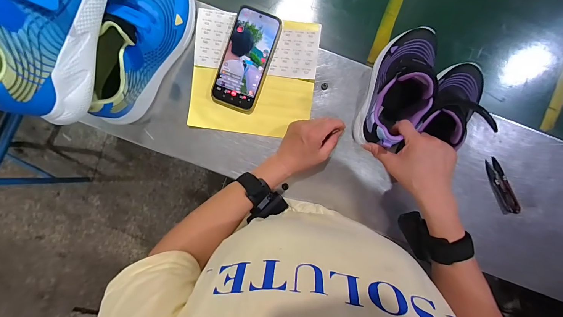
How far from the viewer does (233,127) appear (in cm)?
47.3

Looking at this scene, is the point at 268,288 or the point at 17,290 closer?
the point at 268,288

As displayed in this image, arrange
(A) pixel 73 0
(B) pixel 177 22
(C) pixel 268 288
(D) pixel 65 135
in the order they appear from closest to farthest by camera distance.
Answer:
(C) pixel 268 288 < (A) pixel 73 0 < (B) pixel 177 22 < (D) pixel 65 135

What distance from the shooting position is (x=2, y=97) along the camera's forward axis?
0.995 feet

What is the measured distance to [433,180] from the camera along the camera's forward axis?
0.34 meters

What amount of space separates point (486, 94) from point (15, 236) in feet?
5.78

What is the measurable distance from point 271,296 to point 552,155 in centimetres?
51.2

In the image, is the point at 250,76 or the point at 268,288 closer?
the point at 268,288

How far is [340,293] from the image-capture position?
22.9 centimetres

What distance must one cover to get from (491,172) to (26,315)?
1771 mm

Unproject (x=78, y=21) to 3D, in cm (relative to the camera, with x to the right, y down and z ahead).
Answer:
(-23.3, -15.7, 31.9)

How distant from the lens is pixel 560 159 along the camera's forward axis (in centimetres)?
42.1

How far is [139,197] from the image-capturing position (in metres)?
1.17

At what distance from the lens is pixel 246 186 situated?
40.6 centimetres

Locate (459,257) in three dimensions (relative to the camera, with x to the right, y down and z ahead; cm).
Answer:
(22.4, 12.4, 33.2)

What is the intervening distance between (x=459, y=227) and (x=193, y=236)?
1.108 ft

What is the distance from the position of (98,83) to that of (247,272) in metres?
0.40

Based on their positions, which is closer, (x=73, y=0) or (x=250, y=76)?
(x=73, y=0)

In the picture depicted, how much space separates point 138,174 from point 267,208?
3.074 ft

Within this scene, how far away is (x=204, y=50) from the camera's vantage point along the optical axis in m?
0.46

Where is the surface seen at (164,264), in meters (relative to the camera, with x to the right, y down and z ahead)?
(-0.132, 0.119, 0.313)

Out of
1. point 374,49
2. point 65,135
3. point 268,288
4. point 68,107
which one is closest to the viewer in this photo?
point 268,288

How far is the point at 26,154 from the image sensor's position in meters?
1.17
